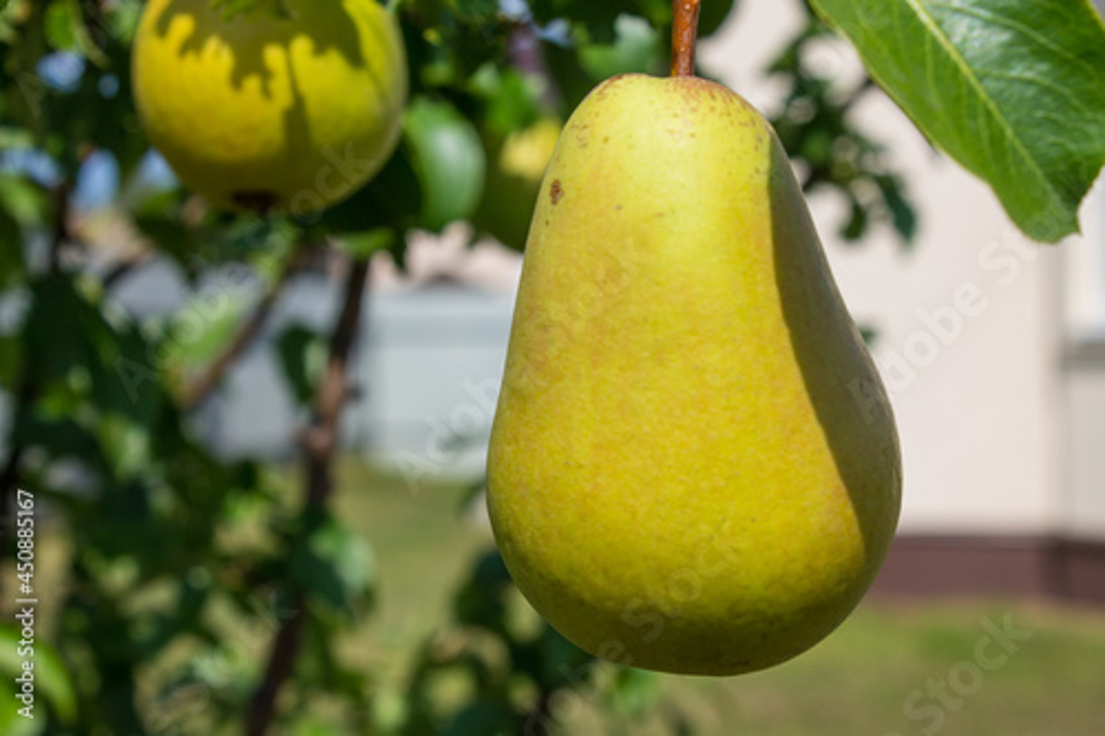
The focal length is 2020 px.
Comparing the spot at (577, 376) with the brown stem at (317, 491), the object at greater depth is the brown stem at (317, 491).
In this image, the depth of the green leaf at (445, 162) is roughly 0.58 meters.
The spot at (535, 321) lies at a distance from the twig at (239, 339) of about 0.37 meters.
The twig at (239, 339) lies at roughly 0.79 meters from the camera.
